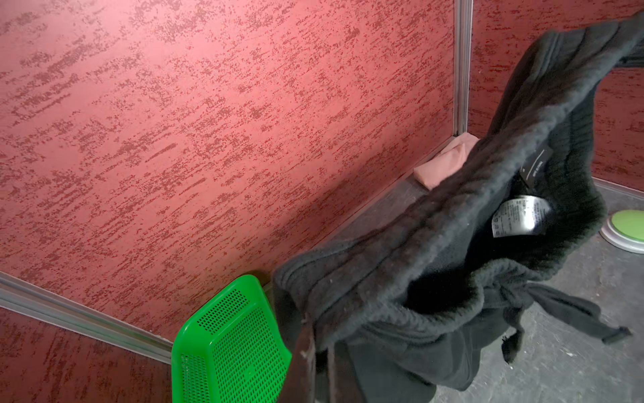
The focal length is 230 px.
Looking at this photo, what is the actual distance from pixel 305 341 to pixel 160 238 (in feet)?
1.89

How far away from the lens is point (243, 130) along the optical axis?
1.639 feet

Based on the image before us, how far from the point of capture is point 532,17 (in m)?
0.54

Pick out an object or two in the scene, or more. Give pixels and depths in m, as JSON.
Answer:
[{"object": "white care label", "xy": [519, 216], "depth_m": 0.128}, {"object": "pink shorts", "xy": [443, 165], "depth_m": 0.715}]

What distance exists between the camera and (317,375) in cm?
7.7

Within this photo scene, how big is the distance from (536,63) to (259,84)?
450 mm

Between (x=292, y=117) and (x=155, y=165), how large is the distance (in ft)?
0.99

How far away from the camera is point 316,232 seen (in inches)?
29.94

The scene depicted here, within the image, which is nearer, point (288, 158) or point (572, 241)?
point (572, 241)

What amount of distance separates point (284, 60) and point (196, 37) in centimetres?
16.3

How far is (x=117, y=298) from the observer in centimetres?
54.1

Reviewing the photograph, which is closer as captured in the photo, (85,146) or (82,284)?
(85,146)

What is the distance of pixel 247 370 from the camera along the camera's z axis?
0.57 metres

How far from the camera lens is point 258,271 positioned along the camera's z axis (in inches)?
28.08

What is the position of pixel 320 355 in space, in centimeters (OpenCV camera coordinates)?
(0.0, 5.1, 8.0)

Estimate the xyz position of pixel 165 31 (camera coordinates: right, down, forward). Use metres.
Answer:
(-0.253, -0.259, 0.370)

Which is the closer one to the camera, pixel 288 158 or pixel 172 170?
pixel 172 170

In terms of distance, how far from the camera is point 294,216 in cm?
68.1
